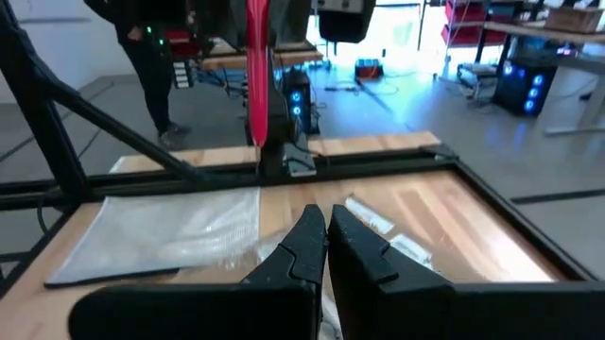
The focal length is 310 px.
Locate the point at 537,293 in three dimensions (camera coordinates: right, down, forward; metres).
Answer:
(0.028, 0.015, 0.036)

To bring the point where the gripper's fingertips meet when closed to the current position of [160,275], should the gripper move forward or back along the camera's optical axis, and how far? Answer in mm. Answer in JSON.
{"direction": "forward", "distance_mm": 298}

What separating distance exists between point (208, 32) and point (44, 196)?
52.7 centimetres

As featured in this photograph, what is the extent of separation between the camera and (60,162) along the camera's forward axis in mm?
519

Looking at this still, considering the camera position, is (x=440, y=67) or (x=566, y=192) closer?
(x=566, y=192)

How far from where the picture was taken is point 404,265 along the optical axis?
0.212ft

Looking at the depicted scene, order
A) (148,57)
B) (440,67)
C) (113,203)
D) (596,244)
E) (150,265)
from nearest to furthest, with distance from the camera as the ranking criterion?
(150,265) → (113,203) → (596,244) → (148,57) → (440,67)

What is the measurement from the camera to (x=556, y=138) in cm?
247.4

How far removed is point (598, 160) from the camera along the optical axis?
217.2cm

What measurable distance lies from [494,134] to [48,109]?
9.545 feet

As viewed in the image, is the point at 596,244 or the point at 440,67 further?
the point at 440,67

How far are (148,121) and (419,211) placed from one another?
2.965m

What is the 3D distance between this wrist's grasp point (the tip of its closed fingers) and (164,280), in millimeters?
369

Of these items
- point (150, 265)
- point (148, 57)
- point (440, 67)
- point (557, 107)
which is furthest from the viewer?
point (440, 67)

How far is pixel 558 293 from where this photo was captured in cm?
3.5

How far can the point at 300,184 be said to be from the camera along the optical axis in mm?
587

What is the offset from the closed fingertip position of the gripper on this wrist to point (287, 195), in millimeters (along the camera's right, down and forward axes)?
(-33, 32, 449)

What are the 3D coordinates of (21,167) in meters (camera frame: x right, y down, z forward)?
(-2.144, 0.004, 2.350)

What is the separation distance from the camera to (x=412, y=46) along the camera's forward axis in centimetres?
430.4

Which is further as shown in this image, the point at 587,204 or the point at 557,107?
the point at 557,107

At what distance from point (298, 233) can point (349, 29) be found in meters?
0.222

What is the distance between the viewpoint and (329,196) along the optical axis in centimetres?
55.1

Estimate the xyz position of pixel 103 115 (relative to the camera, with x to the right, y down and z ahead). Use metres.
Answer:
(-0.317, -0.083, 0.494)

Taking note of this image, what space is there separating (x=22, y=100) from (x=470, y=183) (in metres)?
0.745

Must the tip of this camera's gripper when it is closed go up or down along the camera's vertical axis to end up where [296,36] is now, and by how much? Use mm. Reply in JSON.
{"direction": "up", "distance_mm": 121}

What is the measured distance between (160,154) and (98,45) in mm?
4279

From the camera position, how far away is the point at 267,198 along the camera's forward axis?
55.2 centimetres
